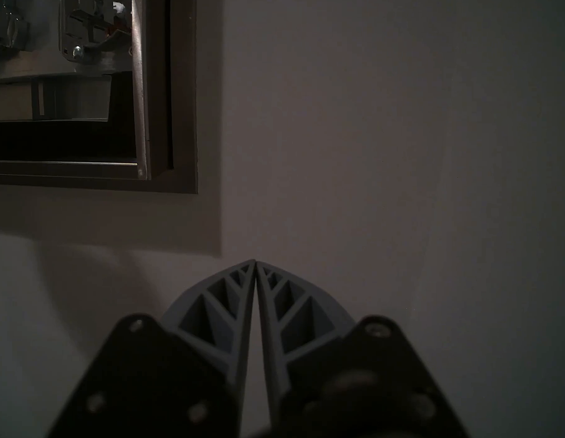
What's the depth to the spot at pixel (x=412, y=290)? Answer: Around 0.35 m.
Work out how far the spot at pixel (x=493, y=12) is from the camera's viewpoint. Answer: 0.25 m, roughly.
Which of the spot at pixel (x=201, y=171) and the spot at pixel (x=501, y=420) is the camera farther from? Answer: The spot at pixel (x=501, y=420) is further away.
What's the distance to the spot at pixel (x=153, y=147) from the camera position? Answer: I'd estimate 0.25 m.
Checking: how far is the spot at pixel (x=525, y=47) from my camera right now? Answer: 0.26 m or so.
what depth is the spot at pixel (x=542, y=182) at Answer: Estimated at 0.31 m.
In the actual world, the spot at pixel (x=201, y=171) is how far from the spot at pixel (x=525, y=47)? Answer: Close to 0.36 m.
